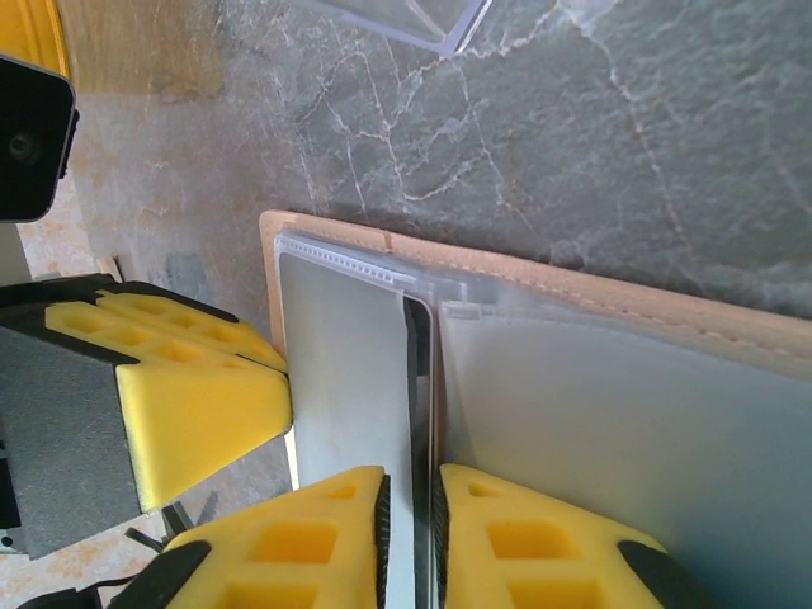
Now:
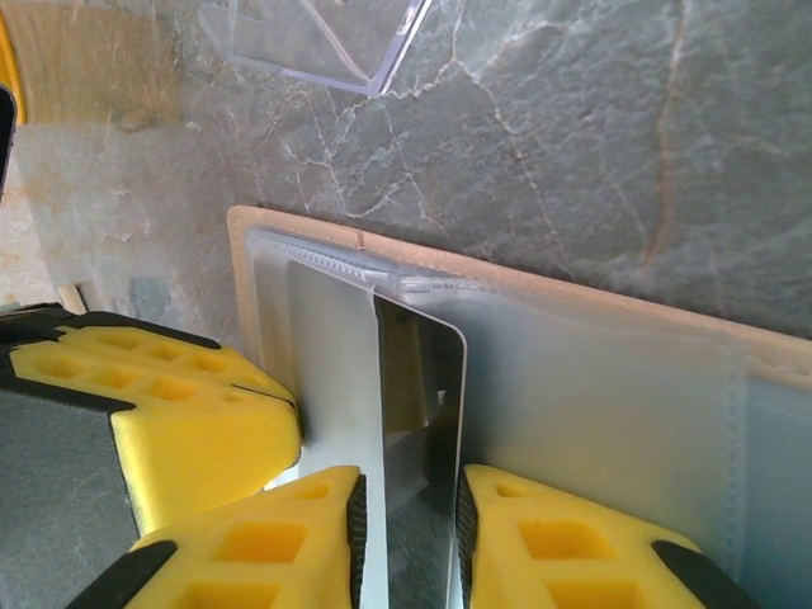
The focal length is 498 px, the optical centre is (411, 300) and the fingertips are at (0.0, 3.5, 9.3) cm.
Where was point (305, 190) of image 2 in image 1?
[356, 167]
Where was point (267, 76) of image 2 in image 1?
[318, 36]
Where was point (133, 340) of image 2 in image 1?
[160, 308]
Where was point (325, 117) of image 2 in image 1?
[385, 82]
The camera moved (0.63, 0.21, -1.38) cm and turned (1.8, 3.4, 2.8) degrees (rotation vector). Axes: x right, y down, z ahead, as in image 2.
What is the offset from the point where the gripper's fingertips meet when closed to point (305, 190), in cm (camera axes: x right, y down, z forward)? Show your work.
In image 1: (356, 167)
Lens distortion: small
Corrected for the turn = (356, 167) rotated by (-1.8, -3.4, -2.8) degrees = (320, 186)
Disparity in x = 320 - 305 = 15 px
Pixels from centre = 320 - 411 = -91 px
Depth = (focal length * move right - pixels from centre * move ahead) / disparity = (498 * 0.63 - (-91) * (-1.38)) / 15 = (313.74 - 125.58) / 15 = 188.16 / 15 = 12.5 cm
Right of the camera = (x - centre x) * depth / focal length = (305 - 411) * 12.5 / 498 = -2.7 cm
Down from the camera = (y - centre y) * depth / focal length = (190 - 300) * 12.5 / 498 = -2.8 cm
From the fingertips = (right, down, depth) - fingertips = (-2.7, -2.8, 12.5) - (0.0, 3.5, 9.3) = (-2.7, -6.3, 3.2) cm
Between the fingers? no
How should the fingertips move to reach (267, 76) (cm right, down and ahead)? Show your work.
In image 1: (318, 36)
Lens distortion: small
Corrected for the turn = (318, 36) rotated by (-1.8, -3.4, -2.8) degrees = (276, 58)
Disparity in y = 58 - 76 = -18 px
Pixels from centre = 58 - 300 = -242 px
Depth = (focal length * move down - pixels from centre * move ahead) / disparity = (498 * 0.21 - (-242) * (-1.38)) / (-18) = (104.58 - 333.96) / (-18) = -229.38 / (-18) = 12.7 cm
Right of the camera = (x - centre x) * depth / focal length = (267 - 411) * 12.7 / 498 = -3.7 cm
Down from the camera = (y - centre y) * depth / focal length = (76 - 300) * 12.7 / 498 = -5.7 cm
From the fingertips = (right, down, depth) - fingertips = (-3.7, -5.7, 12.7) - (0.0, 3.5, 9.3) = (-3.7, -9.2, 3.4) cm
Between the fingers? no
